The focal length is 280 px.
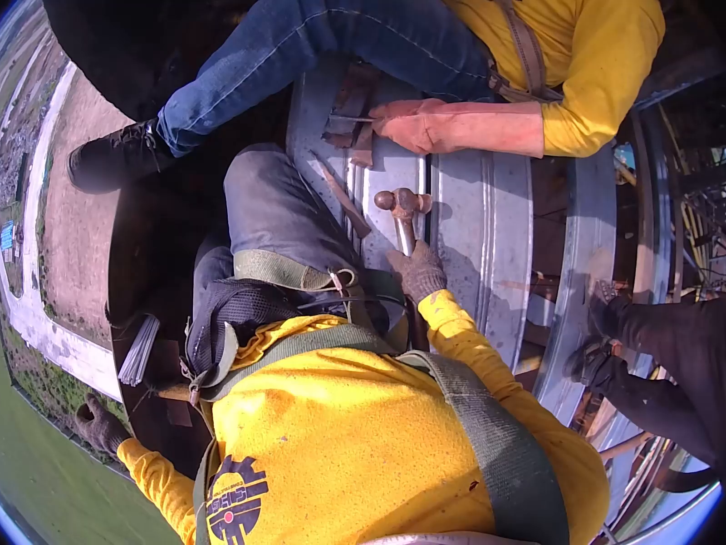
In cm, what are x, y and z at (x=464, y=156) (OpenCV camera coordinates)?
(24.0, -27.0, 58.7)

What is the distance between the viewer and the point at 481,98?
1.482ft

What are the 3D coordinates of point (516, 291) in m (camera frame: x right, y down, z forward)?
(0.384, 0.048, 0.625)

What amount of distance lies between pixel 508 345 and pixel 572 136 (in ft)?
1.704

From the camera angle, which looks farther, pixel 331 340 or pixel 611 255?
pixel 611 255

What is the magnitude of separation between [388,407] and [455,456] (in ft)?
0.254

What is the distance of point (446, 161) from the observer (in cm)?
58.1

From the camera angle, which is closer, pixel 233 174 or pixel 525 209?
pixel 233 174

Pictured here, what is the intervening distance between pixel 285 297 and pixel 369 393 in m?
0.180

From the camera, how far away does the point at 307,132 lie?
1.710ft

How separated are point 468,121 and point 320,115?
1.033 feet

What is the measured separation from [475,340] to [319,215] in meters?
0.320

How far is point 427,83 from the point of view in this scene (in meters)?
0.395

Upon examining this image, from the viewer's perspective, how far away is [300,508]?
140mm

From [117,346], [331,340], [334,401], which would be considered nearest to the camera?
[334,401]

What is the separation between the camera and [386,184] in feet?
1.828

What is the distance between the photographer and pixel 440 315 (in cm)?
41.3

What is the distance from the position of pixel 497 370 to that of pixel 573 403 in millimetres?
789

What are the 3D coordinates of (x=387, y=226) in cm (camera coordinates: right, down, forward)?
(4.9, -9.3, 55.9)

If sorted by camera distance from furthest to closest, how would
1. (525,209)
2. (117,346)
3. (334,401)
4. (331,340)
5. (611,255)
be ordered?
(611,255) > (525,209) > (117,346) > (331,340) > (334,401)

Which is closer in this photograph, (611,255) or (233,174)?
(233,174)

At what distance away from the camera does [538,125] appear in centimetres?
31.2

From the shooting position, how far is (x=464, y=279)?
1.968 ft
